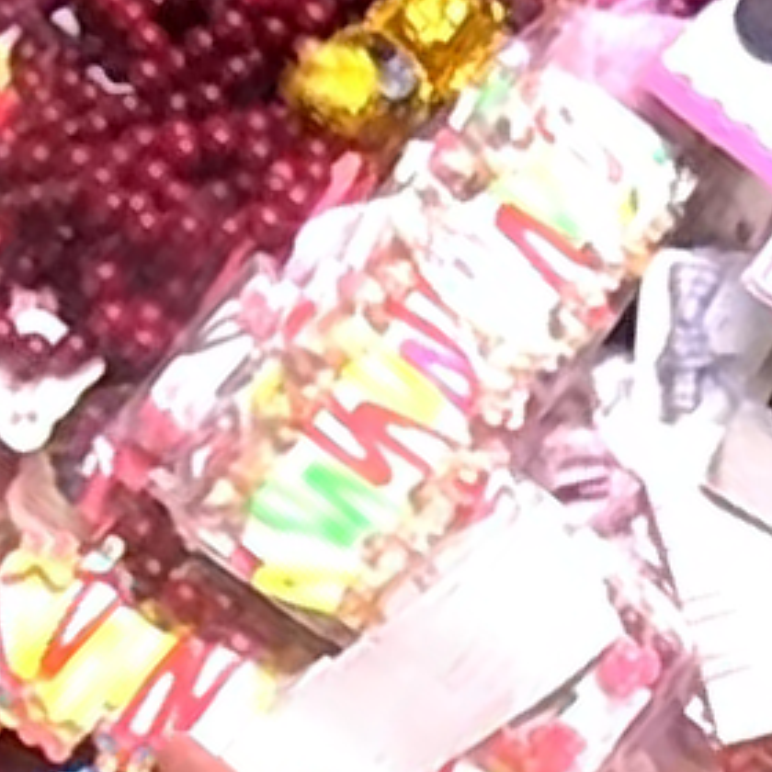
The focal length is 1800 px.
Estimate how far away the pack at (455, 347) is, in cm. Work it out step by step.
Edge pixels: (603, 86), (250, 590)
Physical span ≈ 22.5 cm
Span in the image = sqrt((603 - 250)^2 + (590 - 86)^2) = 615 px
Depth = focal length * physical span / span in the image = 1800 * 22.5 / 615 = 65.9 cm
